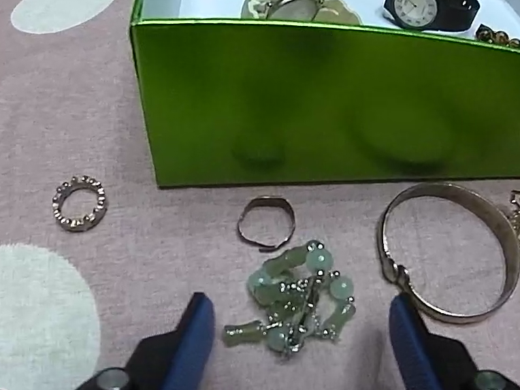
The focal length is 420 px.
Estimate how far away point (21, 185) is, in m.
0.142
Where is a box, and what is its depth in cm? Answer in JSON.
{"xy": [240, 101], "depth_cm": 12.3}
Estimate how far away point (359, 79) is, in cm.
12.1
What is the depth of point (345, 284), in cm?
14.0
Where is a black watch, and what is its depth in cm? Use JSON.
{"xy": [422, 0], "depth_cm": 22.7}
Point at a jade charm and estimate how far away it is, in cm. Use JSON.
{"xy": [290, 298], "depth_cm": 12.5}
